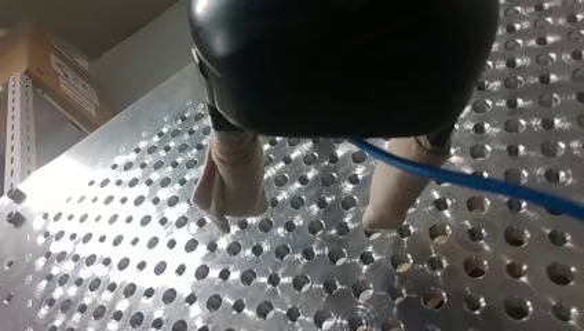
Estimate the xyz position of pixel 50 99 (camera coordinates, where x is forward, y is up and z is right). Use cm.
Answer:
(129.5, 24.2, -76.0)

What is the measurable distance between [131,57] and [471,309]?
218.7 cm

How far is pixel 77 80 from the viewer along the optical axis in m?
1.588

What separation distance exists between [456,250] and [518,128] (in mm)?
66

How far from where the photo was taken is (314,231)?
0.660ft

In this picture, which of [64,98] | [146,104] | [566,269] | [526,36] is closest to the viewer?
[566,269]

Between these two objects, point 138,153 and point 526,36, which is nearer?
point 526,36

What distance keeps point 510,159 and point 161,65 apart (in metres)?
1.894

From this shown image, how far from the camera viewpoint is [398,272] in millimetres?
171

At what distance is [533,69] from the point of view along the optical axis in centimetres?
20.5

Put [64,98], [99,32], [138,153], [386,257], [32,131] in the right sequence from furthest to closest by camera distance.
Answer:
[99,32], [64,98], [32,131], [138,153], [386,257]

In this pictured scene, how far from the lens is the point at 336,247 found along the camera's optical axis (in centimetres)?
19.0

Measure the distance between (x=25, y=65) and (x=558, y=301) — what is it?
57.26 inches

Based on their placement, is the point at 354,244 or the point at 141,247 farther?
the point at 141,247

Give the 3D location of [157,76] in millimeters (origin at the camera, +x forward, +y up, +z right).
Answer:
(1826, 443, -605)

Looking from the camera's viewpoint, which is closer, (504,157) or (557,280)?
(557,280)

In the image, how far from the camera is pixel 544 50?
0.209 metres

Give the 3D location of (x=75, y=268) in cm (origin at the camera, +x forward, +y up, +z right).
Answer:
(25.0, -5.3, -13.2)

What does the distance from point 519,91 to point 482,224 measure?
74mm

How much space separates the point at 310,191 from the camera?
0.706 ft

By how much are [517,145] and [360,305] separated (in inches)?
3.85

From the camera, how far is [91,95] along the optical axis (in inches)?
63.03

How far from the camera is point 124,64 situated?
203.2 centimetres
